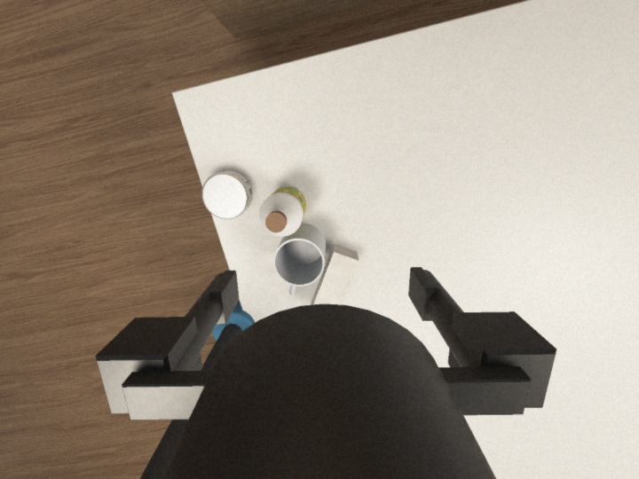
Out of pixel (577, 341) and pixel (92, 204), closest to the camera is pixel (577, 341).
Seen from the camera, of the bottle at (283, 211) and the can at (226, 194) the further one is the can.
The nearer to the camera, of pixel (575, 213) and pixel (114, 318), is pixel (575, 213).
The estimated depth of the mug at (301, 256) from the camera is 62.0 cm.
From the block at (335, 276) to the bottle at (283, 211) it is 17.7 cm.
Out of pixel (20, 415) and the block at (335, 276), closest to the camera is the block at (335, 276).
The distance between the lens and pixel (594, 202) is 57.2 cm.
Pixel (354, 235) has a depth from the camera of 60.7 cm.
